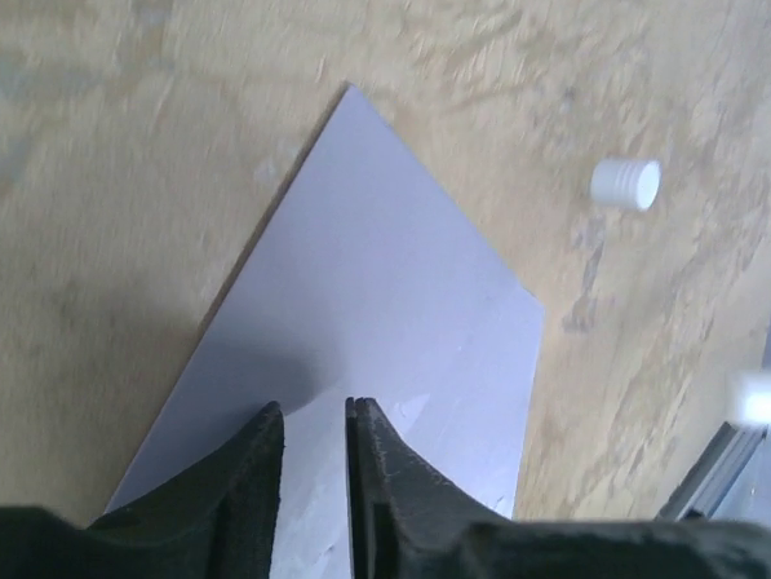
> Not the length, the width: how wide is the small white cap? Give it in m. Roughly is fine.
0.03 metres
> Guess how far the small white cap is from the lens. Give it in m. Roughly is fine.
0.22 metres
